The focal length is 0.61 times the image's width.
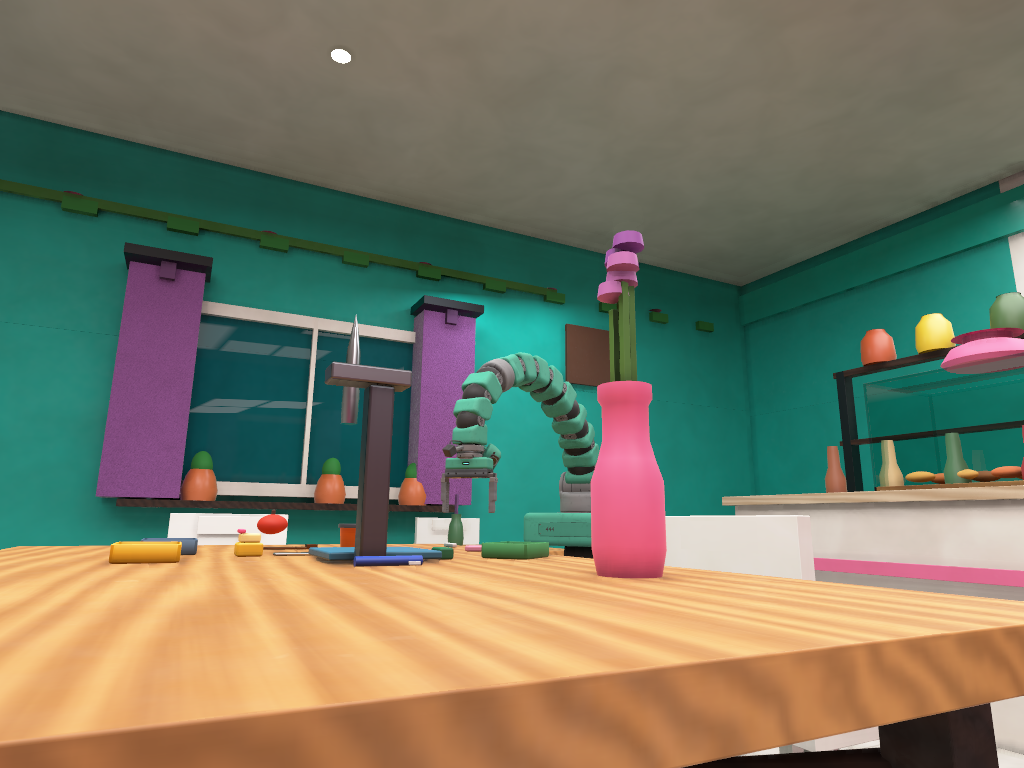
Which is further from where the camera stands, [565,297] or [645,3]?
[565,297]

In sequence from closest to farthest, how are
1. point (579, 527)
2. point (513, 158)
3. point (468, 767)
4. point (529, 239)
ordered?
point (468, 767), point (579, 527), point (513, 158), point (529, 239)

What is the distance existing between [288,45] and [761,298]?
4608 millimetres

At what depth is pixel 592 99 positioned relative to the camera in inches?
141.07

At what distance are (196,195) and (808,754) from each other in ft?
14.818

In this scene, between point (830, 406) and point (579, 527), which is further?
point (830, 406)

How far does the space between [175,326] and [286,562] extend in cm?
317.8

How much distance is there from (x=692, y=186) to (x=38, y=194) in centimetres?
411.9

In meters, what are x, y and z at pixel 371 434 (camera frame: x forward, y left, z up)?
(1.071, 0.236, -0.085)

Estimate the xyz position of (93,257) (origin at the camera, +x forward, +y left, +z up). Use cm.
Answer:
(381.5, 251.0, 75.9)

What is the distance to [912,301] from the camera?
15.801ft

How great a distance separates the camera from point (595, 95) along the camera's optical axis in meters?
3.549

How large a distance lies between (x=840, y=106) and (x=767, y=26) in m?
0.876

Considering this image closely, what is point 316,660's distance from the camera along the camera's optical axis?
333mm

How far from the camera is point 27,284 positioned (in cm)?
363.9

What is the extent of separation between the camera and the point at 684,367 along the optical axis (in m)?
5.829

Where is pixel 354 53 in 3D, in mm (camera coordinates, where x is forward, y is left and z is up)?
(3250, 805, 1688)

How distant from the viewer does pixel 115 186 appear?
394.1 centimetres

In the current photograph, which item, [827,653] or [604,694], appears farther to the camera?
[827,653]

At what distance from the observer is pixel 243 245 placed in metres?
4.229

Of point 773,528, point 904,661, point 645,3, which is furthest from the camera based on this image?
point 645,3

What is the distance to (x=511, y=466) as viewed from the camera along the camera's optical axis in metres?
4.836

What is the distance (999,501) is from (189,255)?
4.254m
